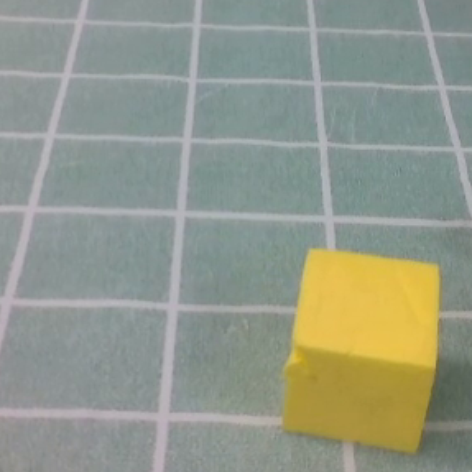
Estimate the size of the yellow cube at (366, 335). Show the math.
Actual size ≈ 4.8 cm
Edge pixels: (347, 441), (381, 257)
Apparent size = √((381 − 347)² + (441 − 257)²) = 187 px
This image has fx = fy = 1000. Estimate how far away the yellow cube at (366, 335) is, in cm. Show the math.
Depth = focal length × actual size ÷ apparent size = 1000 × 4.8 ÷ 187 = 25.7 cm
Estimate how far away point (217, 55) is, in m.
0.398
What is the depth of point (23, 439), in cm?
25.6
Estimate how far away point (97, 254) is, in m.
0.309
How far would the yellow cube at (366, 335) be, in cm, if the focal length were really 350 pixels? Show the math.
Depth = focal length × actual size ÷ apparent size = 350 × 4.8 ÷ 187 = 9.0 cm
